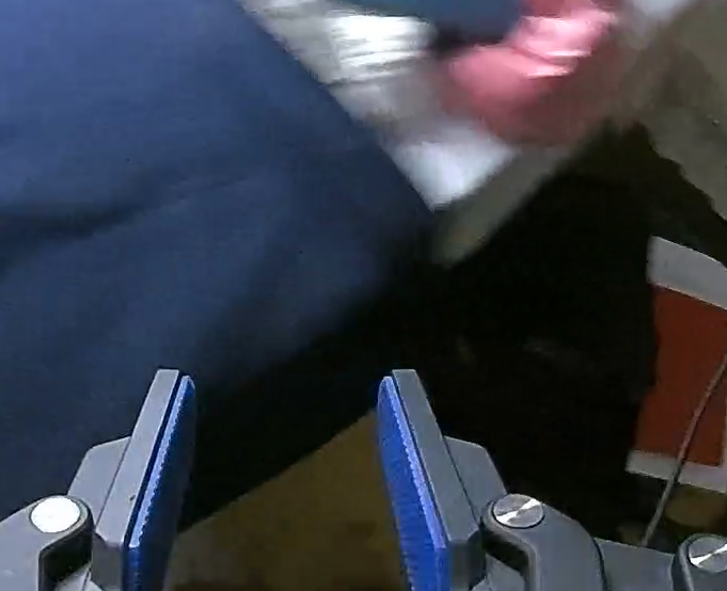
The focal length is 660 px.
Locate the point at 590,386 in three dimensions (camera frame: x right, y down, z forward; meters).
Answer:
(0.249, 0.104, 0.689)

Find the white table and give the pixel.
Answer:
[470, 165]

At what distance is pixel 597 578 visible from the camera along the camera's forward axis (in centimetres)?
7.1

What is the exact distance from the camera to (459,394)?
2.223ft

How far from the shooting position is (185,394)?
109mm

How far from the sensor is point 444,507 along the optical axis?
0.09 meters

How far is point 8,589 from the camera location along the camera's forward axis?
63 mm

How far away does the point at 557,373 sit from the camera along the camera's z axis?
0.69 meters

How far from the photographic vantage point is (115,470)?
0.291 feet

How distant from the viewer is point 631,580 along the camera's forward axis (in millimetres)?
75

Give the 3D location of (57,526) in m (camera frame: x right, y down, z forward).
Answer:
(-0.038, 0.031, 0.074)
